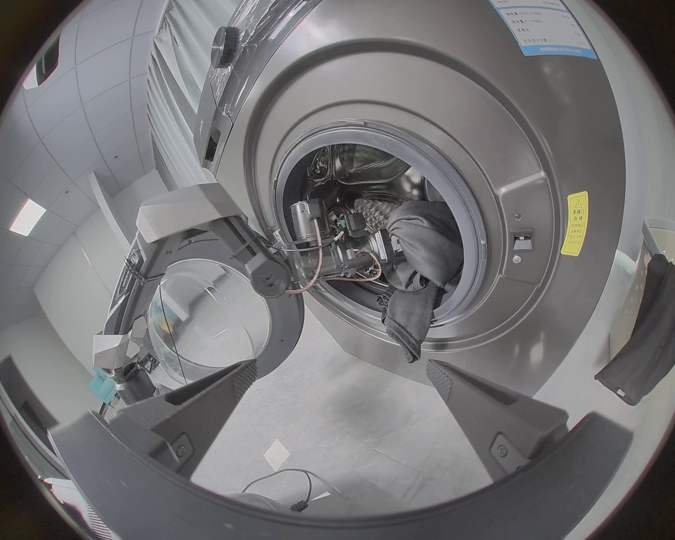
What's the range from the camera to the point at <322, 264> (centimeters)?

Approx. 24.8 cm.

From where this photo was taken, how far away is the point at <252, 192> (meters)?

Approx. 0.308 m.

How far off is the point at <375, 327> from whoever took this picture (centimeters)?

Approx. 39.1 cm.

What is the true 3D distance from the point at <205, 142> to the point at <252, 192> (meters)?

Approx. 0.146 m.

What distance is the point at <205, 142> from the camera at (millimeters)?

Approx. 253 mm.

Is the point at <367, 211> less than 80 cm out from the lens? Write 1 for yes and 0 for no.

1

